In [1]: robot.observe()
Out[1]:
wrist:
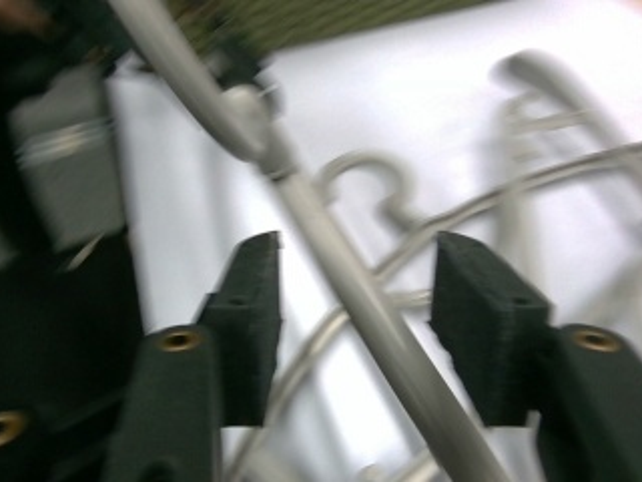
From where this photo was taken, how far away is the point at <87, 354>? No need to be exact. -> Close to 11 inches.
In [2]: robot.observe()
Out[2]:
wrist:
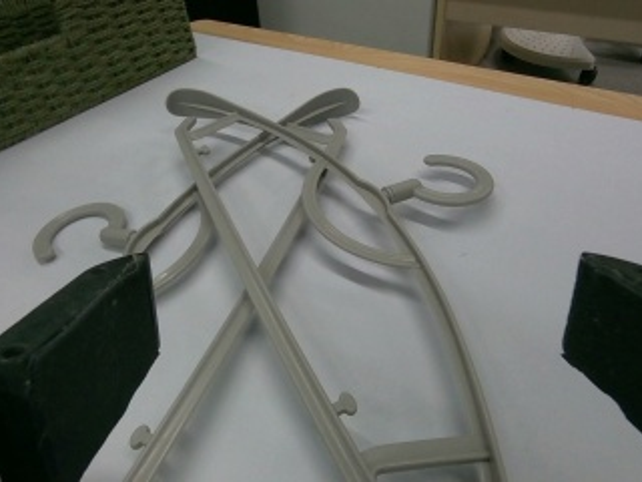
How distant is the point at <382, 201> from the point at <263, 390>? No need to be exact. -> Roughly 6 inches in a straight line.
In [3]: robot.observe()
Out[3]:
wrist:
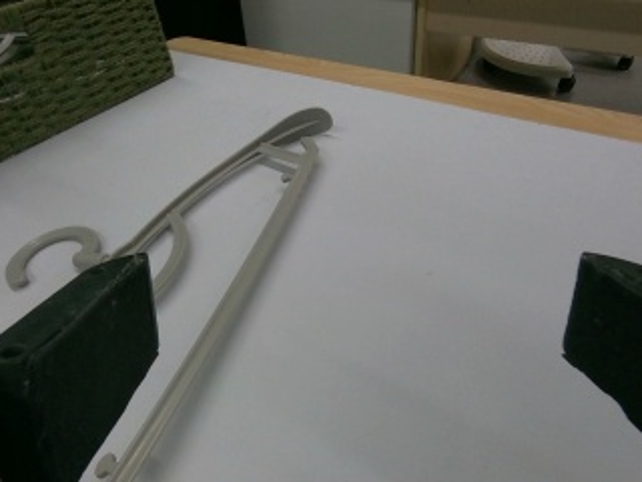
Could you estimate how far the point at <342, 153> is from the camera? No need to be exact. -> It's roughly 15 inches from the lens.
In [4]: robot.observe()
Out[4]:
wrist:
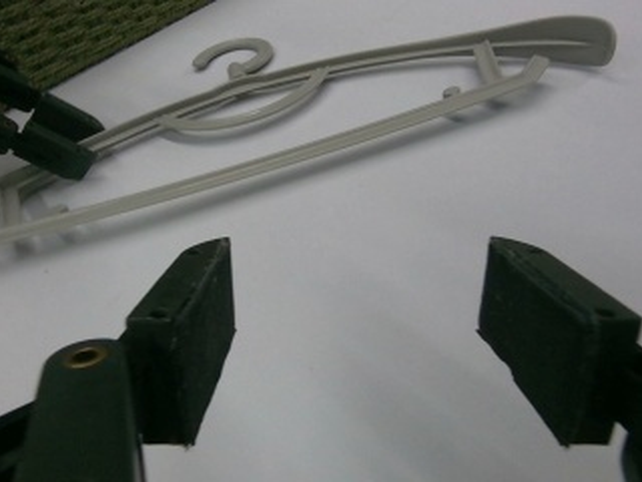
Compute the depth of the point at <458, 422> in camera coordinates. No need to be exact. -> It's about 6 inches away.
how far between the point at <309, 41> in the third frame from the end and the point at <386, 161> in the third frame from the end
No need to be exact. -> About 13 inches apart.
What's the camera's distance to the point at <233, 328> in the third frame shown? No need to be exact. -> Maybe 10 inches.
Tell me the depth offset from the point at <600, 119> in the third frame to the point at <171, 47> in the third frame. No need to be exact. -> By about 9 inches.
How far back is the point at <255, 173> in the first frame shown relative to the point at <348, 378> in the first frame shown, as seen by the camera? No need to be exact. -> by 4 inches
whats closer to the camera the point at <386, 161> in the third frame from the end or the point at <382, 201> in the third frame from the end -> The point at <382, 201> in the third frame from the end.
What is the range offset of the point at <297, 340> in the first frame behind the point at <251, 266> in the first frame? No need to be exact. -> That's about 6 inches.
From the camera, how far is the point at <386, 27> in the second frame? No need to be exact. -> Roughly 59 inches from the viewpoint.
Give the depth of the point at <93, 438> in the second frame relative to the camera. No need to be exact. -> The depth is 3 inches.
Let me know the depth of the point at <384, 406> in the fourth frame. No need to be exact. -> Around 6 inches.
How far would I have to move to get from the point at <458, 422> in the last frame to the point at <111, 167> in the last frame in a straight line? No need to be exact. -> About 10 inches apart.
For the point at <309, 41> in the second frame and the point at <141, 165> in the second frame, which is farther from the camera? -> That would be the point at <309, 41> in the second frame.
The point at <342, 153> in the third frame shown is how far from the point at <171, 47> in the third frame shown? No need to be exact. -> approx 17 inches
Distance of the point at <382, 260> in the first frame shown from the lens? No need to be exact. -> About 11 inches from the camera.
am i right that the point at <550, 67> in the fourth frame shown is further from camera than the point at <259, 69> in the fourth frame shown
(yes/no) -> No
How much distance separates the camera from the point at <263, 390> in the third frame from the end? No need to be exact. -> The camera is 8 inches from the point at <263, 390> in the third frame from the end.
